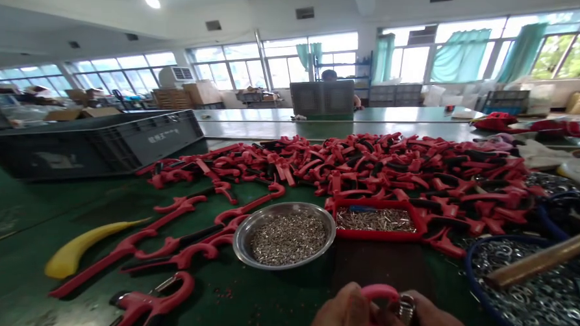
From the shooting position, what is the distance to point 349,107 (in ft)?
6.353

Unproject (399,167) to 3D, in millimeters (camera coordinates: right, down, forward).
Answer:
(314, 16, 532)

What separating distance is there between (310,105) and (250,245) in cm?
181.1

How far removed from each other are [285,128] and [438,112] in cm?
491.8

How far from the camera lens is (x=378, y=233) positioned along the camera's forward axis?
0.373m

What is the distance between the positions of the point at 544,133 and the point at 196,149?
183.3 cm

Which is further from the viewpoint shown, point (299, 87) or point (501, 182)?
point (299, 87)

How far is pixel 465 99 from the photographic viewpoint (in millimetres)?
4333

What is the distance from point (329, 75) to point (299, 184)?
2.301 meters

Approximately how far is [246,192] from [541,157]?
97.0cm

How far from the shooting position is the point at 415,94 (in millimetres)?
4663

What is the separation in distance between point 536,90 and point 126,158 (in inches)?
287.01

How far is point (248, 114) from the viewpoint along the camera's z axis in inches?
300.87

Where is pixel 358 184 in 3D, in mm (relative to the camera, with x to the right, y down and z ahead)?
(193, 81, 537)

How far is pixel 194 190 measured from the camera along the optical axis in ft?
2.299

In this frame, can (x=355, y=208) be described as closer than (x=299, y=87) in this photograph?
Yes

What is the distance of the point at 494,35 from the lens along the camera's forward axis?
3.721 metres

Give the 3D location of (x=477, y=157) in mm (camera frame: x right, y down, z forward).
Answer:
(572, -21, 526)

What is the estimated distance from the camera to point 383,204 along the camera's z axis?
44.0 centimetres

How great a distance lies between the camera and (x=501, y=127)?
97.4cm
